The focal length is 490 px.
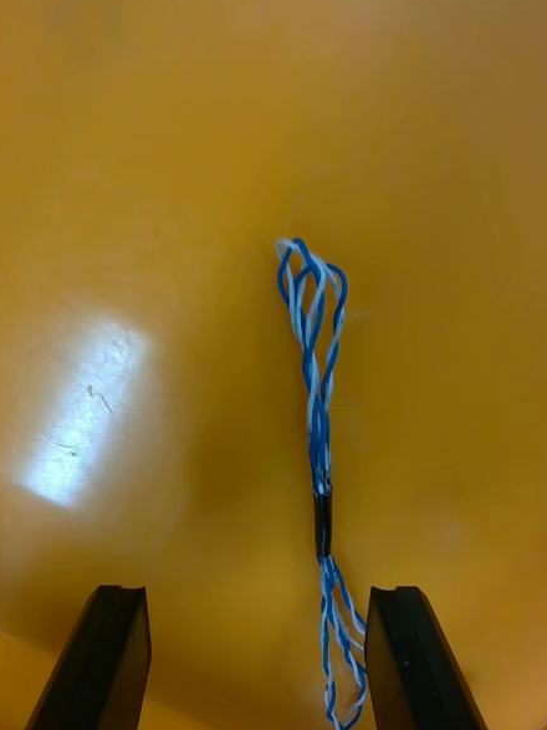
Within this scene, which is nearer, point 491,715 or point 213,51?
point 213,51

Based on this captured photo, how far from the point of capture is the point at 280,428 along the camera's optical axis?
12.0cm

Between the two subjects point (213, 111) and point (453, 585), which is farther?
point (453, 585)

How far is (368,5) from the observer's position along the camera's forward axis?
92 mm

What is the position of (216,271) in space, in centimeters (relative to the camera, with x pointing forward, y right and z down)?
(10.8, -1.3, -2.1)

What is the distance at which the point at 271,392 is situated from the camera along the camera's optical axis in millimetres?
117

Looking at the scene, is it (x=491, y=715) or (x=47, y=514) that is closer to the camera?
(x=47, y=514)

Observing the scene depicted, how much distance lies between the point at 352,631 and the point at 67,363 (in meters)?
0.107

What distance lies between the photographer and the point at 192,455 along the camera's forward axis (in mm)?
123

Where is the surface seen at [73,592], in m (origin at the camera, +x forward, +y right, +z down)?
(0.138, -0.057, 0.065)

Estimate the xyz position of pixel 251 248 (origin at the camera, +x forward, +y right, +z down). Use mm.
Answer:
(107, -5, -25)

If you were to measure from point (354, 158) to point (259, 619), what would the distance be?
124 millimetres

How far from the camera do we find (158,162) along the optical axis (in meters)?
0.101

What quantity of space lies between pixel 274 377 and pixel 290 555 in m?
0.051

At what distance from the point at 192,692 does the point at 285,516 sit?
71 millimetres

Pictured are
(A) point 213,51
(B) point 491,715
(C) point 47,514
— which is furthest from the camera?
(B) point 491,715

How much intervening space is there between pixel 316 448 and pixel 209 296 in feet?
0.144

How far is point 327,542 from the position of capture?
0.415 ft

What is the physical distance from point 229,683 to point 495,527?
0.092 metres

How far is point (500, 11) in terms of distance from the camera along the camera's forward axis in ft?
0.302

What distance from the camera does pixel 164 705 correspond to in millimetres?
152

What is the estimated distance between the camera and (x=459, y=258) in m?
0.106

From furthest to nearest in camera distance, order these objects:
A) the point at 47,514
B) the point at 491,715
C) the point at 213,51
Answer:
the point at 491,715, the point at 47,514, the point at 213,51
